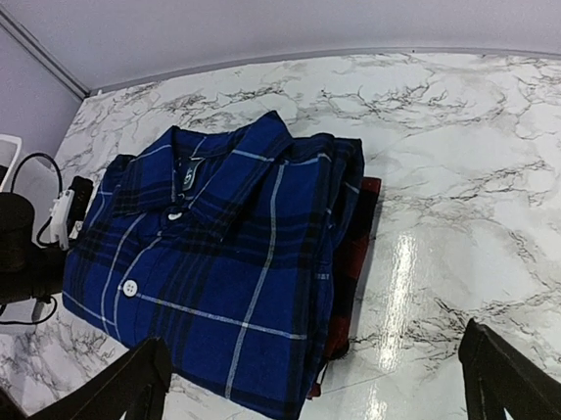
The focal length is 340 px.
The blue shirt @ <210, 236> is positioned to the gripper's left.
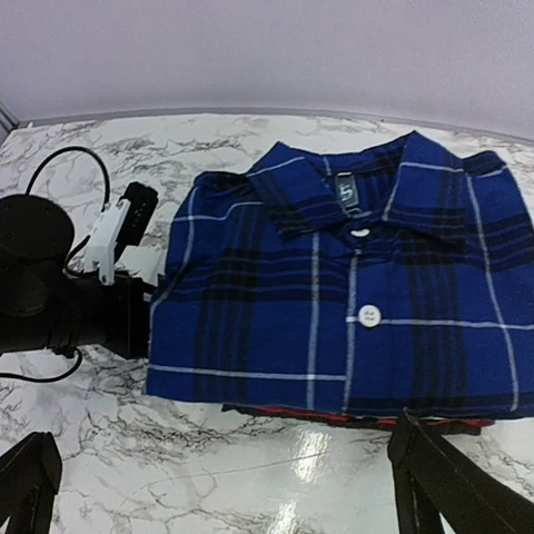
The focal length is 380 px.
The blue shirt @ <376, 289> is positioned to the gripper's right.
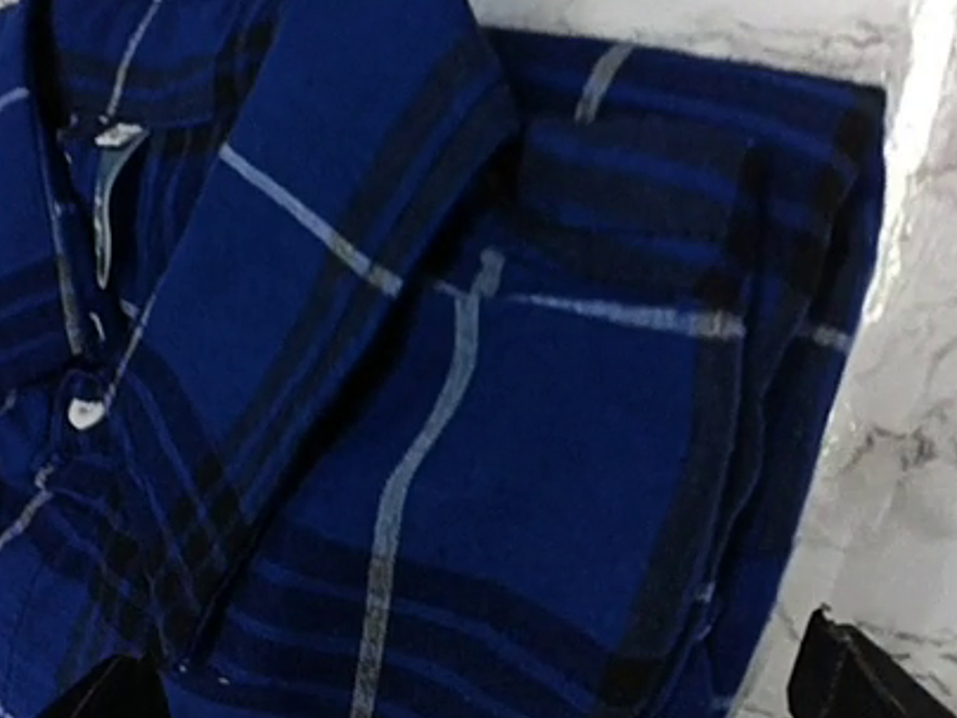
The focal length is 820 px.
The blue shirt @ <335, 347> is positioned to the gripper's left.
